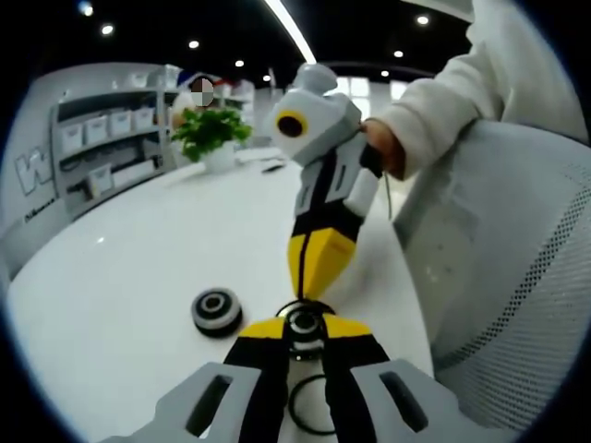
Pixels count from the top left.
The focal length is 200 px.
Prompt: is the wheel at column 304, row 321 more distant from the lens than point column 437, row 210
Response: No.

